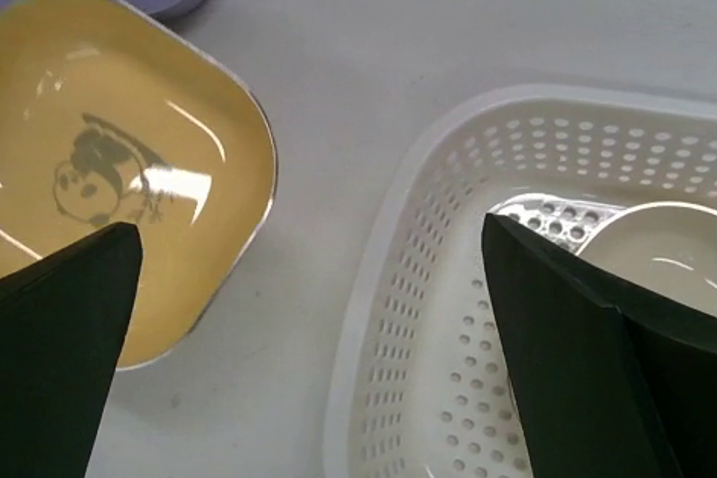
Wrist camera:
Q1. From fingertips to the yellow rounded-square plastic plate at (90, 119), what's the distance? Report lengths in metres.
A1. 0.17 m

Q2. Relative to where the hand is now, is the white perforated plastic bin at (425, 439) left or right?
A2. right

